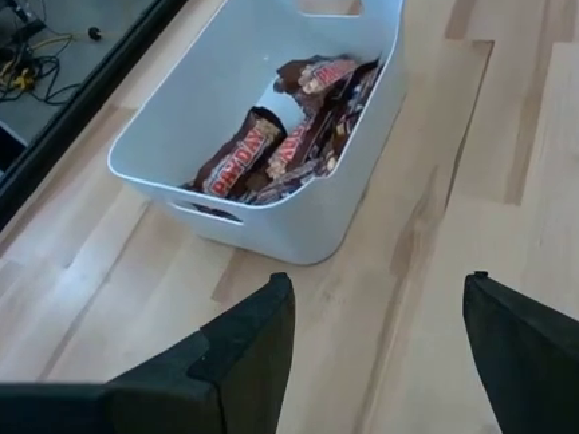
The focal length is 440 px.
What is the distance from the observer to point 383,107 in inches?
11.37

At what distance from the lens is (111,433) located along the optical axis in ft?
0.128

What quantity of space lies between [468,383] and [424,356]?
0.085 feet

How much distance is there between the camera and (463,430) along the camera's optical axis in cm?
20.3

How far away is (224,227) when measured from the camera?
0.268m

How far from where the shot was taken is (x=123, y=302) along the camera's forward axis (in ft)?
1.041

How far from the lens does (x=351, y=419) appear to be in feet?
0.735

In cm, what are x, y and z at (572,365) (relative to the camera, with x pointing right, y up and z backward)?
(4.2, -2.2, -5.9)

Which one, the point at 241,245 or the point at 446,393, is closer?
the point at 446,393

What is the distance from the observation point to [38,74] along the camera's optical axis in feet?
7.962

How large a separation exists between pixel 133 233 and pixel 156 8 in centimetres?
29.1

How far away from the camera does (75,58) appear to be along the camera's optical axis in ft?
7.839

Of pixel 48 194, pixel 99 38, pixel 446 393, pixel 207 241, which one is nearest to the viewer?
pixel 446 393

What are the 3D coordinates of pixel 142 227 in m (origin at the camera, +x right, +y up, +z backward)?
(-0.111, -0.008, -0.350)

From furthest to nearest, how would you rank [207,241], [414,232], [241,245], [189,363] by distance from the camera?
1. [207,241]
2. [241,245]
3. [414,232]
4. [189,363]

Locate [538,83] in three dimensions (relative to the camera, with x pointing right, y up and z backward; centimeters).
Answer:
(18.1, 9.7, -29.5)

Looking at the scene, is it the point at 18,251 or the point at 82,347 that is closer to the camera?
the point at 82,347

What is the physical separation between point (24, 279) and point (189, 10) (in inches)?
13.21

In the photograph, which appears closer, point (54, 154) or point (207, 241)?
point (207, 241)

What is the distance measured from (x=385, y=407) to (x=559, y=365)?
176 millimetres

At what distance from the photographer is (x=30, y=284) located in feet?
1.173

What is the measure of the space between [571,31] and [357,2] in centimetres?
16.8

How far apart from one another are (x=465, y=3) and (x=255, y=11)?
18.5cm
